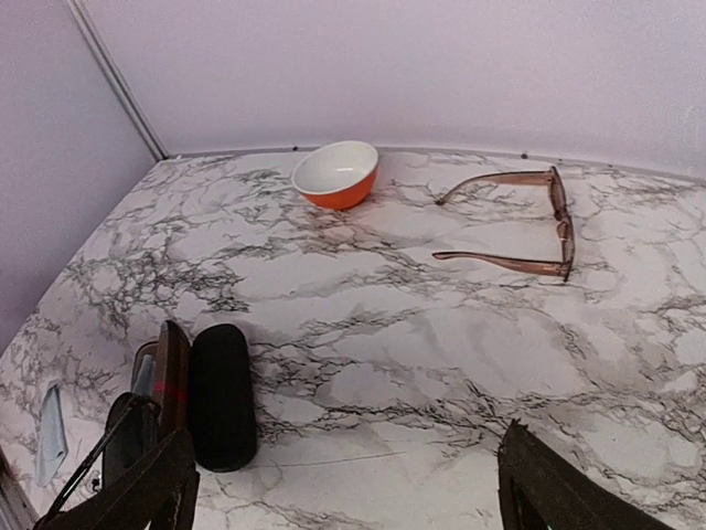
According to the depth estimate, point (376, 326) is 37.4 cm from the camera.
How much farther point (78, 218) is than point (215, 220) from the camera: 14.7 cm.
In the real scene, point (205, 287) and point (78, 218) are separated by 51.9 cm, point to point.
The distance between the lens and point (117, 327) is 48.8 cm.
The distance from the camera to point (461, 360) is 32.3 cm.
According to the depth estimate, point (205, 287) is 48.5 cm from the camera.
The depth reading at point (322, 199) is 46.4 cm.
